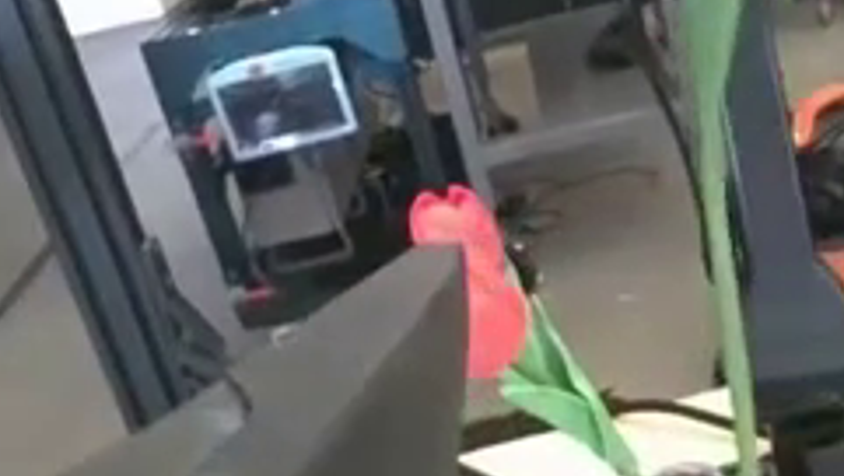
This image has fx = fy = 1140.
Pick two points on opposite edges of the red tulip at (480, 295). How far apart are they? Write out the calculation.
Physical size ≈ 7.9 cm
Edge pixels: (440, 197), (510, 366)
Size in the image = √((510 − 440)² + (366 − 197)²) = 183 px
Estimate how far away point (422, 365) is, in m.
0.083
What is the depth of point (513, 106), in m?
3.339
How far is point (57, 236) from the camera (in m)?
0.576
